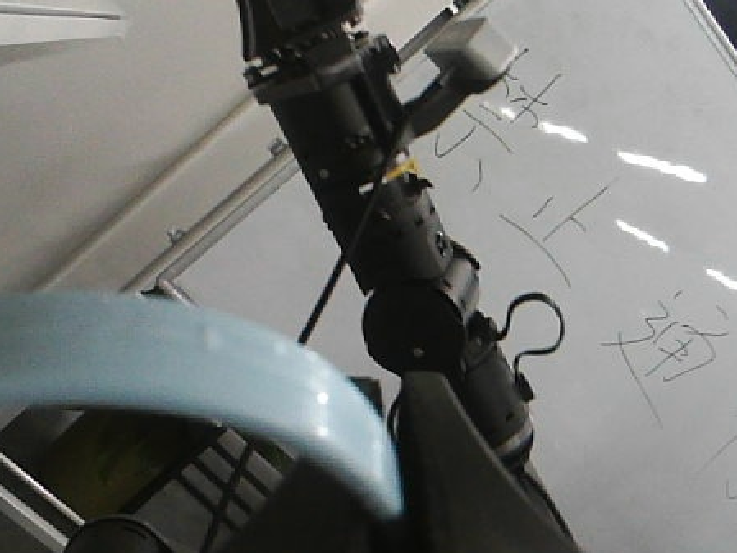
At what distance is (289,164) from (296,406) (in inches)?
43.91

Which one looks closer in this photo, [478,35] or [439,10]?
[478,35]

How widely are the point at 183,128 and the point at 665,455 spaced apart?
101.3 cm

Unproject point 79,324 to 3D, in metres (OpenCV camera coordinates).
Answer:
(-0.025, 0.004, 0.073)

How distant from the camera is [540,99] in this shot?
3.903 feet

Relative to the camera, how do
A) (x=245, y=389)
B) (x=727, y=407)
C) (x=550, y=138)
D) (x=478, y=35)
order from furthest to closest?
(x=727, y=407), (x=550, y=138), (x=478, y=35), (x=245, y=389)

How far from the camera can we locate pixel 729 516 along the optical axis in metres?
1.398

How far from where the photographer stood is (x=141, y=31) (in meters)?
1.417

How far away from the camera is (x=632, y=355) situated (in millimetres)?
1309

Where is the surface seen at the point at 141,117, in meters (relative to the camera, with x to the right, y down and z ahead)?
(-0.407, -0.286, 1.456)

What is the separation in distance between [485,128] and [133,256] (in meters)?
0.715

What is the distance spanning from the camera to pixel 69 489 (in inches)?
59.97

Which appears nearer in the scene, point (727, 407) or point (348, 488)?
point (348, 488)

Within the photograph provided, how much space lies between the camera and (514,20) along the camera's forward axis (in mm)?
1157

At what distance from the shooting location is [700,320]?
4.285 feet

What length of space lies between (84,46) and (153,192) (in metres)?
0.280

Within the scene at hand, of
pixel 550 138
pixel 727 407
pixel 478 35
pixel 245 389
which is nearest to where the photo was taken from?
pixel 245 389

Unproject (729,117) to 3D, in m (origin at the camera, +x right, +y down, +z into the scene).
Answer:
(0.560, -0.246, 1.228)

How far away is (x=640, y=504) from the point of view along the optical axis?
137.8 cm

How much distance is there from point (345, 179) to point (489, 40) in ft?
0.357

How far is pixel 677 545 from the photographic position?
1403 millimetres

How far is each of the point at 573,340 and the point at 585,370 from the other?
0.055 m

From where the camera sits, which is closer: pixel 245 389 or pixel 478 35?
pixel 245 389
